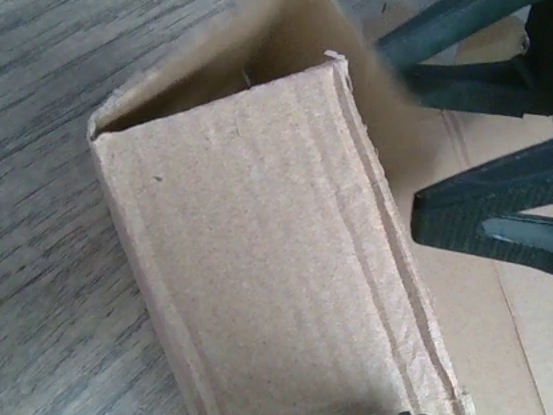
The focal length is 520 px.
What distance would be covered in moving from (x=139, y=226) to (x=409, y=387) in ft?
0.185

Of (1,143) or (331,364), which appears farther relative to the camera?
(1,143)

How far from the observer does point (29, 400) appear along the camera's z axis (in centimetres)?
15.9

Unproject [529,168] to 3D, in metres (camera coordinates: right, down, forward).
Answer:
(0.052, -0.008, 0.106)

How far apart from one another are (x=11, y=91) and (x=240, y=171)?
116 millimetres

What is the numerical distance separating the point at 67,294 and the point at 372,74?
0.116m

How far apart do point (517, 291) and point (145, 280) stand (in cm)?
18.1

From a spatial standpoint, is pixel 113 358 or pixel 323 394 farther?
pixel 113 358

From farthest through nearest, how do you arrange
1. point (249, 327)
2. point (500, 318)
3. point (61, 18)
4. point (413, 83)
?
point (500, 318)
point (61, 18)
point (413, 83)
point (249, 327)

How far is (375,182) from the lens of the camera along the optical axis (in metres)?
0.096

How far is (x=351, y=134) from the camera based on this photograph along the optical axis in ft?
0.316

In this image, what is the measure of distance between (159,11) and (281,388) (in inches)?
5.94

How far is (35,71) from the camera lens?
0.578ft

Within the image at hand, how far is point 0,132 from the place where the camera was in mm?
170

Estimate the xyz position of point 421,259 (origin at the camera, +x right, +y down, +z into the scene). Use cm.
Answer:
(5.7, 2.0, 20.1)

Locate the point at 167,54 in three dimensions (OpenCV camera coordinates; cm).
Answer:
(-3.8, -5.4, 19.1)

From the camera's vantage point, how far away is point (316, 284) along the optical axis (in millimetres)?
92

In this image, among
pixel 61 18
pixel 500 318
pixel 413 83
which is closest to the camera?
pixel 413 83

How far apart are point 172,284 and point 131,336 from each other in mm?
93

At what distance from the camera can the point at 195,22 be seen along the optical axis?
197 millimetres

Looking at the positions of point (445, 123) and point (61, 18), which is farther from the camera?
point (445, 123)

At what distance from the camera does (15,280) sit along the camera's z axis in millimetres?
164

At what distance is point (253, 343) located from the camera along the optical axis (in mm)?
89
